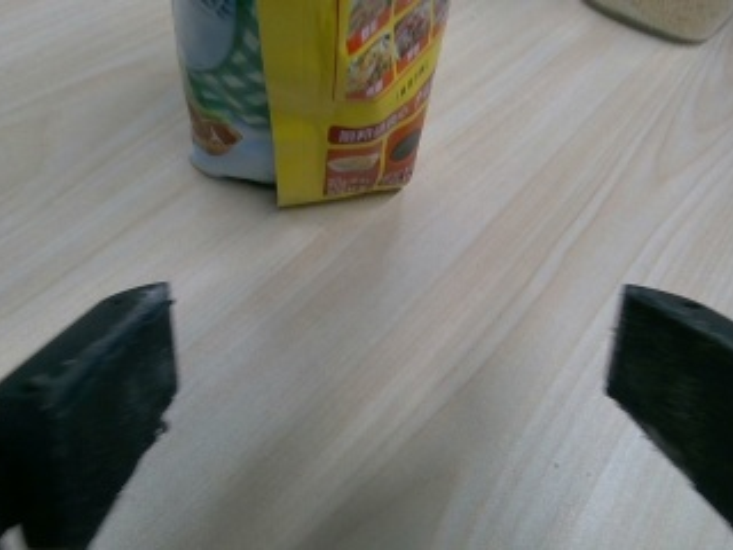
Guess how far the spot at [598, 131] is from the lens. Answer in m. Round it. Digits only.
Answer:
0.21
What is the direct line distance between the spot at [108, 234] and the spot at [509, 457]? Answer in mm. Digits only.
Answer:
139
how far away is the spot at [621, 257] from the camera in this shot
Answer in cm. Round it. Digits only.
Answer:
18
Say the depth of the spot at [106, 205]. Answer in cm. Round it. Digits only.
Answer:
16
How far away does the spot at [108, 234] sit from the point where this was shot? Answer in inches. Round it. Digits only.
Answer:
6
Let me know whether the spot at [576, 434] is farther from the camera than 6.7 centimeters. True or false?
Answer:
true
